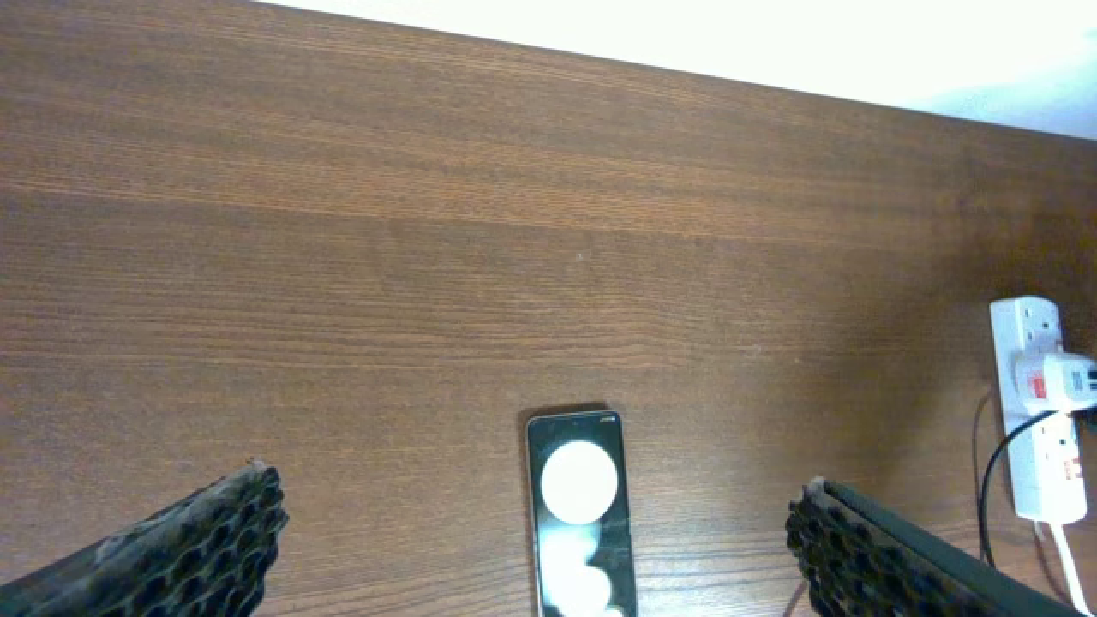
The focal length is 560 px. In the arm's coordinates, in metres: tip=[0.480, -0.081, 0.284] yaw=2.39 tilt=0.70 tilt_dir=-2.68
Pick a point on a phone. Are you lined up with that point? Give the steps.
Phone: pixel (573, 439)
Where the gripper would land if lowered vertically: (422, 440)
Offset right in the image ≈ 0.104 m
Offset up in the image ≈ 0.000 m
Image right, in the arm's axes = (cos(yaw), sin(yaw)) = (cos(2.39), sin(2.39)) = (-0.731, 0.683)
Image up, in the arm's axes = (-sin(yaw), cos(yaw)) = (-0.683, -0.731)
Move = offset right * image right + offset up * image up = 0.104 * (-0.731, 0.683) + 0.000 * (-0.683, -0.731) = (-0.076, 0.071) m
Target = tip + move = (0.480, -0.081) + (-0.076, 0.071) = (0.404, -0.010) m
Distance to move = sqrt((-0.076)^2 + 0.071^2) = 0.104 m
Lined up (within 0.02 m)? 0.104 >= 0.02, so no
